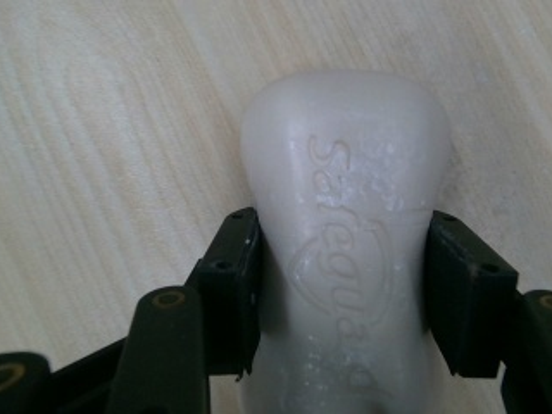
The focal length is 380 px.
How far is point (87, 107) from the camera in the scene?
11.5 centimetres

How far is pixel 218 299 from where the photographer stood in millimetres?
71

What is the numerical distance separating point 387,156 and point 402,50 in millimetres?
53

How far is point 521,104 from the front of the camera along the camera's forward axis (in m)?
0.107

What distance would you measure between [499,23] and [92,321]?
0.498 ft

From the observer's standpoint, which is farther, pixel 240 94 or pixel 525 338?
pixel 240 94

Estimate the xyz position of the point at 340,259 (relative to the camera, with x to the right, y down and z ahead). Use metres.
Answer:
(0.013, 0.010, 0.073)

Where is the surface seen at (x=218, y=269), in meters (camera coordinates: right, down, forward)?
(-0.010, 0.012, 0.070)

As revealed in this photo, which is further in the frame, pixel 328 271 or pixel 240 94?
pixel 240 94

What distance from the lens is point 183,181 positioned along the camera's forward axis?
0.114 metres

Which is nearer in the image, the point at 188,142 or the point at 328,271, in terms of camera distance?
the point at 328,271

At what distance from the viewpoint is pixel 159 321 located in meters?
0.062

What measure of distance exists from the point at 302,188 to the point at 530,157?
0.261 feet

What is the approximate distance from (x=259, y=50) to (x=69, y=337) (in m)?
0.103

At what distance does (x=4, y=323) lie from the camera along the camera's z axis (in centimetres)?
11.8

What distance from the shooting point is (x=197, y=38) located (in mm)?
112

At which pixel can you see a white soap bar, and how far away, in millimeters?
(342, 250), 73 millimeters

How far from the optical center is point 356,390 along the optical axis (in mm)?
72
